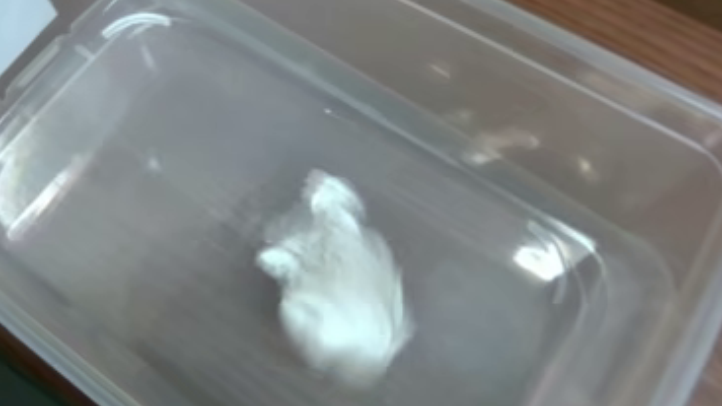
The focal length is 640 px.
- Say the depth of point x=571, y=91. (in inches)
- 9.6 inches.
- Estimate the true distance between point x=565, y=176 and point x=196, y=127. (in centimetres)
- 18.0 centimetres.
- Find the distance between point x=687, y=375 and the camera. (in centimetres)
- 18.9 centimetres.
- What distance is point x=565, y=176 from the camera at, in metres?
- 0.294 metres.
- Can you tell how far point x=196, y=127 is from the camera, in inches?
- 13.0 inches.
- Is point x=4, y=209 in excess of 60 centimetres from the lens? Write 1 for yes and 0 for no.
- 0
